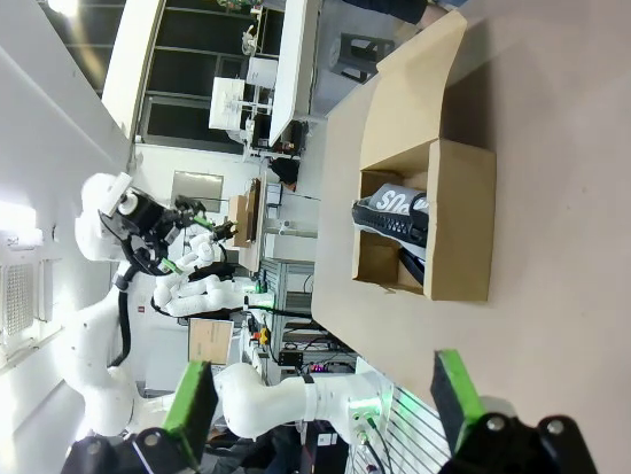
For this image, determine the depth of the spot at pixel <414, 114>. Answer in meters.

Close to 0.513 m.

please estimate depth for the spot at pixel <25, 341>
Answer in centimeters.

Estimated at 263.7 cm.

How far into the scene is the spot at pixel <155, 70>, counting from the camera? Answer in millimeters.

Its depth is about 6082 mm.

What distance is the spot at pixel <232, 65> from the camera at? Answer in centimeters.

It's about 642.0 cm away.

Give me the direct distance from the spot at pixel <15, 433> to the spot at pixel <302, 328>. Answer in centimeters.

Somewhere around 234.7 cm.

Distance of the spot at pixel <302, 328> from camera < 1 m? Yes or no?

No.

